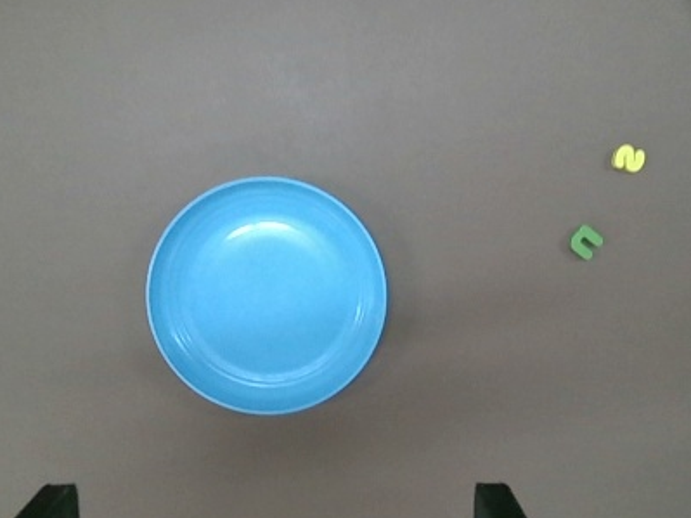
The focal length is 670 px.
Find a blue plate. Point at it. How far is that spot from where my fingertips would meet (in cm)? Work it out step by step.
Where the fingertips would meet: pixel (278, 499), depth ≈ 16.4 cm
Blue plate: pixel (267, 293), depth ≈ 56.9 cm
Ahead = object depth - fingertip depth = 56.9 - 16.4 = 40.5 cm
Right of the fingertips ≈ -3.4 cm
Down from the fingertips ≈ -2.1 cm
Straight-line distance = sqrt(ahead^2 + right^2 + down^2) = sqrt(40.5^2 + (-3.4)^2 + (-2.1)^2) = 40.7 cm
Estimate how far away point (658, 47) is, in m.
0.561
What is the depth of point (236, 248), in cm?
56.6
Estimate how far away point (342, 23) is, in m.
0.556
